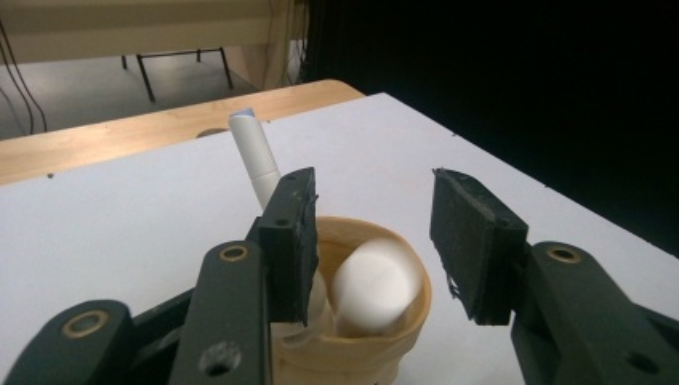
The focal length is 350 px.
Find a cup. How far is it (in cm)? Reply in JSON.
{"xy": [401, 353], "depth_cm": 14.1}
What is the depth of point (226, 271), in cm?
6.7
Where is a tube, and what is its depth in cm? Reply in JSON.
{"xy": [255, 158], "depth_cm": 11.5}
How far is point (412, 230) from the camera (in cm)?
29.4
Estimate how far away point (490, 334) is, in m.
0.229
